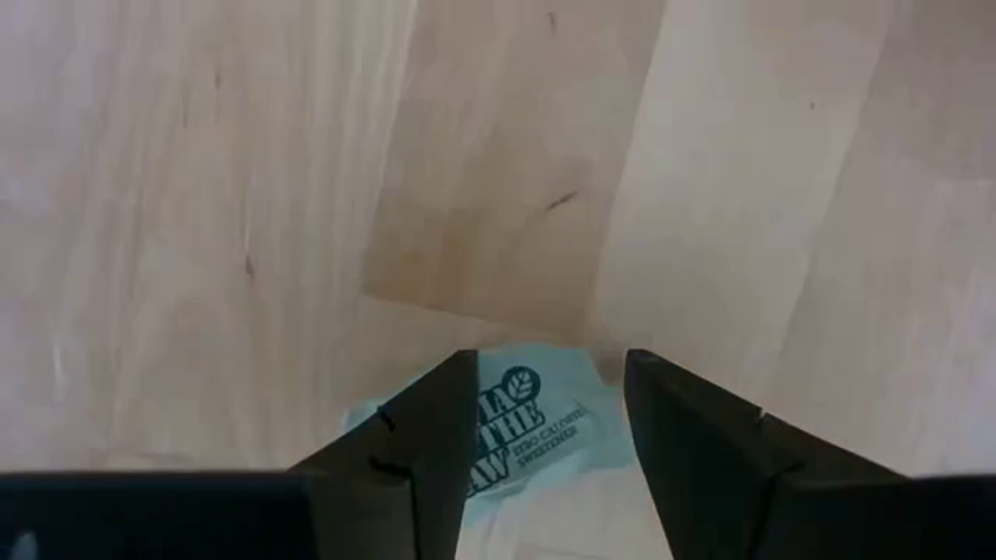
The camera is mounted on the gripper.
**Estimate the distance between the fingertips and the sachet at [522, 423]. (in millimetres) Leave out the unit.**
13

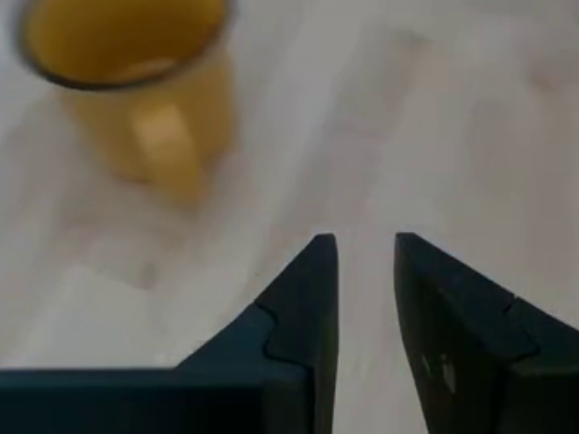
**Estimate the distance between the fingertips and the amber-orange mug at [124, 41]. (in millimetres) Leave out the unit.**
281

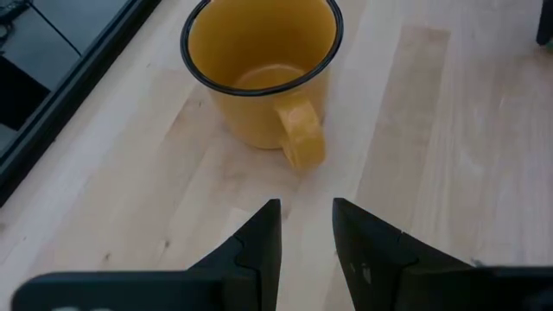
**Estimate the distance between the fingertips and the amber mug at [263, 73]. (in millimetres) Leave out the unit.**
206

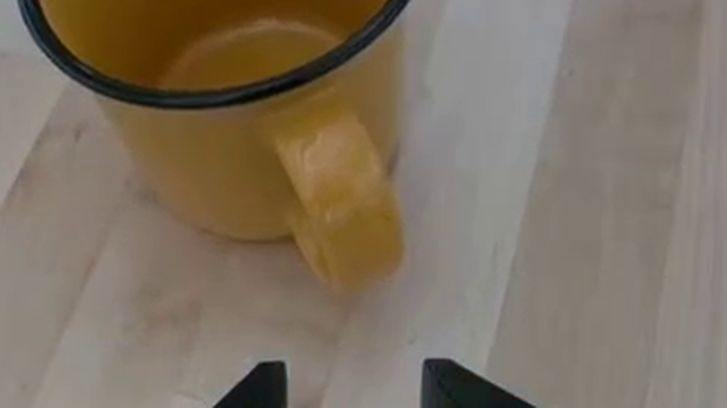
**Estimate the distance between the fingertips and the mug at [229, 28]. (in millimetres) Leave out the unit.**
208

